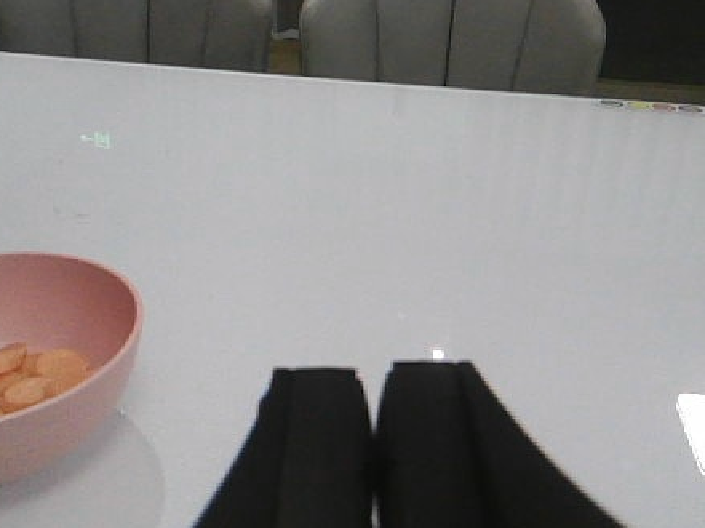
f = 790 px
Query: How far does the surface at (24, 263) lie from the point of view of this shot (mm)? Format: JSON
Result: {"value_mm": 405}
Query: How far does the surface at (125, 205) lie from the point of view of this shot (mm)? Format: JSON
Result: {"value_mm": 587}
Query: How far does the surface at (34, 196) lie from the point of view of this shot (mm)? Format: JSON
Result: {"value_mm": 594}
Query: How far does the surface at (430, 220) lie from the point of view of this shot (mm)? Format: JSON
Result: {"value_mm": 588}
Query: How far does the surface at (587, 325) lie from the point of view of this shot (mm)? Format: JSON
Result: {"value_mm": 474}
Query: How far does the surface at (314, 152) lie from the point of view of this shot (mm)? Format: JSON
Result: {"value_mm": 696}
